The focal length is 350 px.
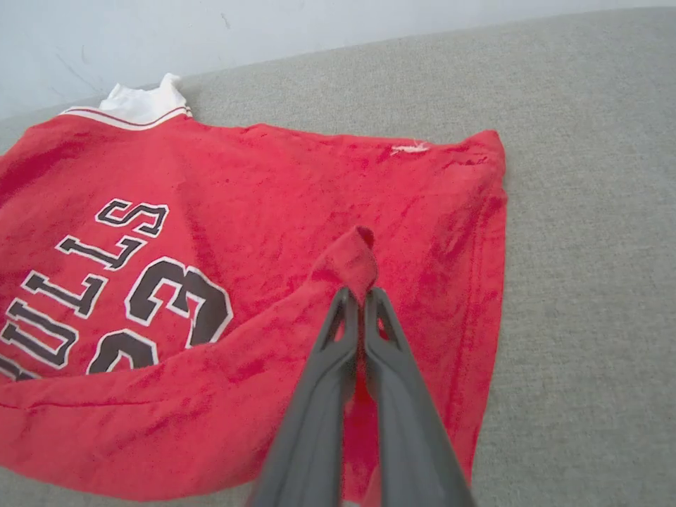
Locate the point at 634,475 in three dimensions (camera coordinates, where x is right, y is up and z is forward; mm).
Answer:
(130, -98, 140)

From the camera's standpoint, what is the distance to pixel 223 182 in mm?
258

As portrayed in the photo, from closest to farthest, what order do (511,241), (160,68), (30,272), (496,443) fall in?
(496,443) < (511,241) < (30,272) < (160,68)

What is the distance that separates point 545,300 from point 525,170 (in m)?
0.09

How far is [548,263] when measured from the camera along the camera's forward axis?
0.609ft

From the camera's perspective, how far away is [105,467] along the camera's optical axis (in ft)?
0.52

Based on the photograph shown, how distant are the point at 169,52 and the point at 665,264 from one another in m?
0.63

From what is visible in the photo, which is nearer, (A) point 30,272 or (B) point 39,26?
(A) point 30,272

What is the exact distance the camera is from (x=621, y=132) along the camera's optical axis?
0.22 metres

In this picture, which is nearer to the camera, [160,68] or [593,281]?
[593,281]

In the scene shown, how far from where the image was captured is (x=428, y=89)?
28.6 cm

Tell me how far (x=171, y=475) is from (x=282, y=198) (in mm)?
160

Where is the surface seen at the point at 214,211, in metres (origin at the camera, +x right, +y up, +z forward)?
(-0.084, 0.029, 0.244)

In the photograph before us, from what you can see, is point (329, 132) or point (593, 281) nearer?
point (593, 281)

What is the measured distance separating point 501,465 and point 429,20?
0.52 m

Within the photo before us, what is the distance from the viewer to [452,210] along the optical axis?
193 mm

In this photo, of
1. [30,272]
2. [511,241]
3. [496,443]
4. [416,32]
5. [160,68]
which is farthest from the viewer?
[160,68]

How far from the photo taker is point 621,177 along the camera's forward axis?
8.04 inches

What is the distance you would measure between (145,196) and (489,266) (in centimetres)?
24.4

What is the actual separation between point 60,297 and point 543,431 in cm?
29.0

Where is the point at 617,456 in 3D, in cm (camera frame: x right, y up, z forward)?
(12.5, -9.1, 14.4)

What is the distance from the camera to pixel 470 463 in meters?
0.15

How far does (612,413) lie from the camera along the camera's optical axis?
151 millimetres
